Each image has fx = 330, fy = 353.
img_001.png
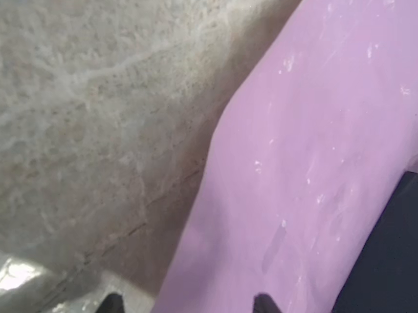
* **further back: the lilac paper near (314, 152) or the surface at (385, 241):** surface at (385, 241)
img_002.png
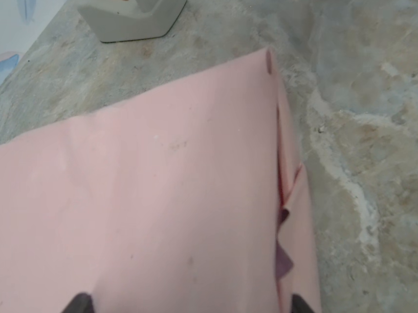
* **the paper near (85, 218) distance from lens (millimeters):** 124
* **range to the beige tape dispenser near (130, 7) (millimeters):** 306
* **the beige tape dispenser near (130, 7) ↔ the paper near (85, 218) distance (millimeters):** 242
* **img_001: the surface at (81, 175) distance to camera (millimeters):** 87
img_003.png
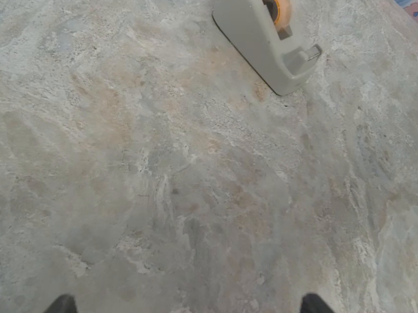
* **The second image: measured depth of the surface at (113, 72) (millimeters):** 326
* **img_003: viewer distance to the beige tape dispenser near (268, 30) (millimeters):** 315
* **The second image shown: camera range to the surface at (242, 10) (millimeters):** 271
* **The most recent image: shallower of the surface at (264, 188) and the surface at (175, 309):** surface at (175, 309)
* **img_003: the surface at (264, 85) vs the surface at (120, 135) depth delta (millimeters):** 86
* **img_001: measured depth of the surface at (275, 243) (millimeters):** 155
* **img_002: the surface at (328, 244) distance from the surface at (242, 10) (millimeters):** 193
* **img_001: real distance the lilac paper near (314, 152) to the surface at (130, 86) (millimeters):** 99
